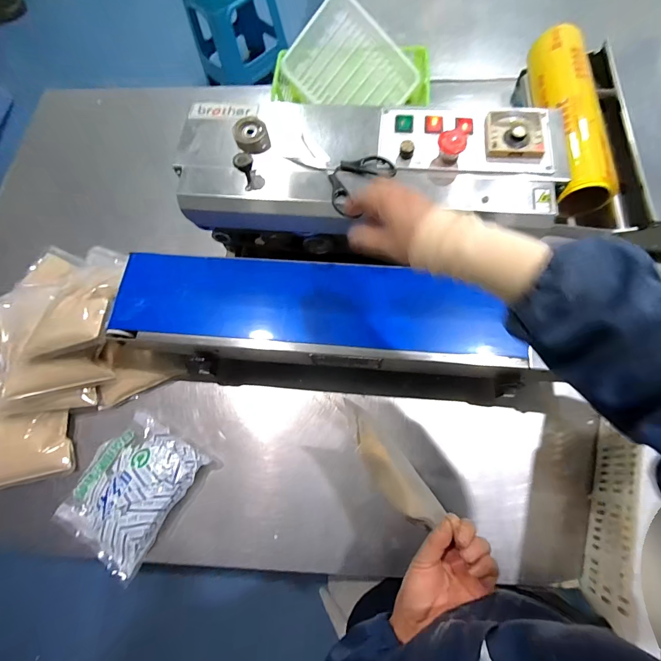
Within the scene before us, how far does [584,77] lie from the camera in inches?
25.53

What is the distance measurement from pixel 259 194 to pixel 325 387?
353mm

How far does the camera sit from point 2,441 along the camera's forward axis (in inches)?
24.23

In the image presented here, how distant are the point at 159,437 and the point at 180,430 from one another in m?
0.033

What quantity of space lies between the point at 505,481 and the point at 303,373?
394 millimetres

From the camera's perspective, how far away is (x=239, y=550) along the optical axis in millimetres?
569

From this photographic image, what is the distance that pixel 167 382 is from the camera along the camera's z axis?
0.661 metres

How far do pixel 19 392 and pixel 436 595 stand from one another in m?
0.719

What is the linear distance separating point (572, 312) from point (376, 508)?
0.463 metres

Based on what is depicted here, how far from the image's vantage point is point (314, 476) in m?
0.580

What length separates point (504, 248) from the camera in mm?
265

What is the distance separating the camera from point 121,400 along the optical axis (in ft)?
2.103

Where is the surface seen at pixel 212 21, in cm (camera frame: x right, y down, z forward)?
(-50.2, -131.7, 151.5)

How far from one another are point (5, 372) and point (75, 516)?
10.40 inches

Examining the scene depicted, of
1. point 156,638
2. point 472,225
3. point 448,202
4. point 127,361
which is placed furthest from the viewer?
point 156,638

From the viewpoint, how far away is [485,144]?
458 millimetres

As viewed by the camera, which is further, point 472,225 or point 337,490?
point 337,490

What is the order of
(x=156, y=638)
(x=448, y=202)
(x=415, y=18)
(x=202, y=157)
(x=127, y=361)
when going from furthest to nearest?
(x=156, y=638), (x=415, y=18), (x=127, y=361), (x=202, y=157), (x=448, y=202)

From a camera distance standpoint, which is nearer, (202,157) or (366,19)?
(202,157)

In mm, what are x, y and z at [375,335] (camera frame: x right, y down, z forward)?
(77, 9, 579)

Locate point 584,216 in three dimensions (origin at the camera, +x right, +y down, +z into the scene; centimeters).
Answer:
(52.2, -23.3, 69.2)

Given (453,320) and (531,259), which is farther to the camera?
(453,320)

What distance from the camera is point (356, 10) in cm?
73.5
